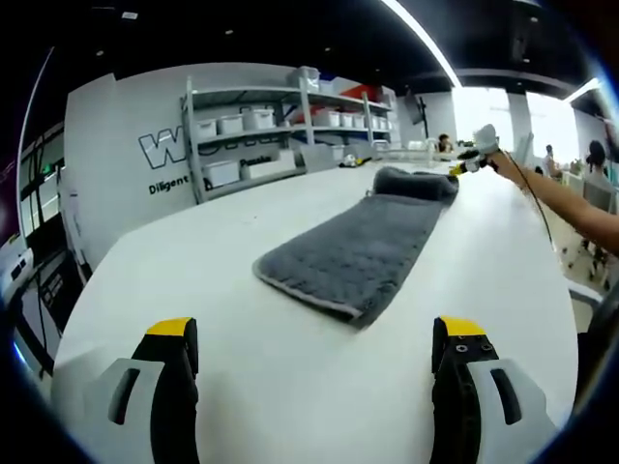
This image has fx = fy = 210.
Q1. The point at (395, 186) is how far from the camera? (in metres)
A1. 0.441 m

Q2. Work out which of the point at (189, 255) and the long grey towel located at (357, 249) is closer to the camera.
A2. the long grey towel located at (357, 249)

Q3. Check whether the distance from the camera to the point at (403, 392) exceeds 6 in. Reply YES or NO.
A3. NO

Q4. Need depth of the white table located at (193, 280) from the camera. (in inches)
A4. 9.5 in

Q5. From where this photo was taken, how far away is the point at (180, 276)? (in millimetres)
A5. 253 mm

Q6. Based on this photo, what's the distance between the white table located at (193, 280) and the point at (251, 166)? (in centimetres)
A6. 228.9 cm

